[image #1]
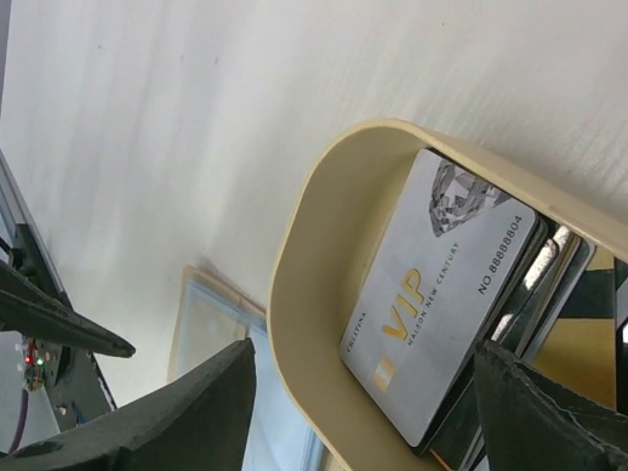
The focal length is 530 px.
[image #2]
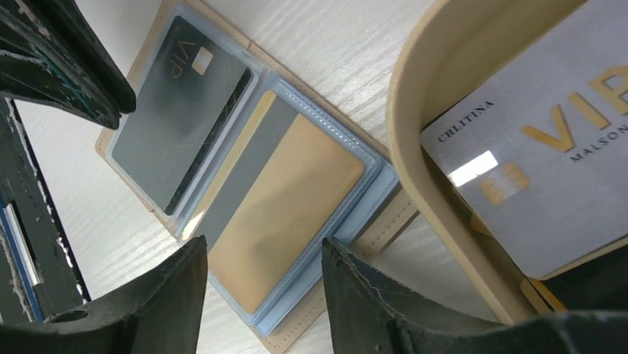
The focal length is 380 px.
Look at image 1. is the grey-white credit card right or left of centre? Right.
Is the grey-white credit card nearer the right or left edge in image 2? Left.
